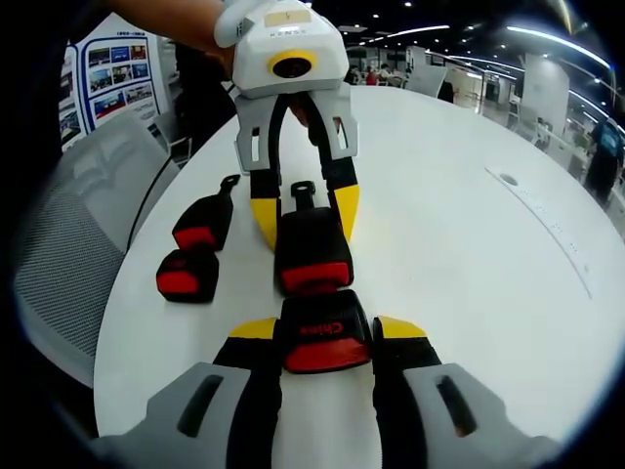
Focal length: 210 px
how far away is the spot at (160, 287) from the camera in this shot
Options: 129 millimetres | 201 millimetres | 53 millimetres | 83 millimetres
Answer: 129 millimetres
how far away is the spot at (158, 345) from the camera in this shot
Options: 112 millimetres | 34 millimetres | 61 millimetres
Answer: 112 millimetres
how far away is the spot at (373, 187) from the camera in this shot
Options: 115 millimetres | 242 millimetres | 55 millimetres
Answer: 242 millimetres
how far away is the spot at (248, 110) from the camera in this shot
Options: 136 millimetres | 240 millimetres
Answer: 136 millimetres
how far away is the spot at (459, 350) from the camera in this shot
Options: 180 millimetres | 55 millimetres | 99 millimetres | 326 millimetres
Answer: 99 millimetres
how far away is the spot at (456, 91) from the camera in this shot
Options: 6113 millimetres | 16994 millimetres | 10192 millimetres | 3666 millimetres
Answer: 3666 millimetres
